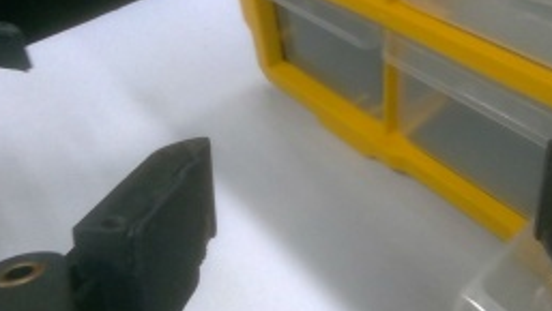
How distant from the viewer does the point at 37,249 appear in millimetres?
325

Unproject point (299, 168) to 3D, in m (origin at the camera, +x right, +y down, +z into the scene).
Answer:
(0.018, 0.009, 0.329)

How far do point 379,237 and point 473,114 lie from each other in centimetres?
9.3

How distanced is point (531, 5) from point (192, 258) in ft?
0.56

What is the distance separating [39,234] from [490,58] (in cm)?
29.4

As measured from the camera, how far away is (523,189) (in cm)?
23.4

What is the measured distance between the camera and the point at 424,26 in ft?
0.73

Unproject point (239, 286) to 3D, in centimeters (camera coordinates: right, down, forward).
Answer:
(-2.0, 7.5, 27.5)

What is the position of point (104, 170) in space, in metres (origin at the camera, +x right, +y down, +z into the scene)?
(-0.123, 0.010, 0.357)

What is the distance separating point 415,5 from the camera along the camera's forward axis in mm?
227

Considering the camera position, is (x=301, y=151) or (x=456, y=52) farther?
(x=301, y=151)

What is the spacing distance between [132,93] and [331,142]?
0.613 feet

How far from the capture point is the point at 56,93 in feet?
1.42

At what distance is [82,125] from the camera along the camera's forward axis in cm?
39.7

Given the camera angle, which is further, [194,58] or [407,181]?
[194,58]

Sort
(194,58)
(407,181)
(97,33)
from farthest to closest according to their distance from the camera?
(97,33)
(194,58)
(407,181)

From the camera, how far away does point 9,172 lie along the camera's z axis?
37.2 cm

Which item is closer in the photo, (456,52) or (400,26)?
(456,52)

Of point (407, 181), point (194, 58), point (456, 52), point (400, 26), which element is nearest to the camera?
point (456, 52)

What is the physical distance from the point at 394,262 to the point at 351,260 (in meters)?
0.03

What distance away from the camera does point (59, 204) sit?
341 mm

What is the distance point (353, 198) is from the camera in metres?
0.30

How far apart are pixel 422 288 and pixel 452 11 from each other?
14.9 cm
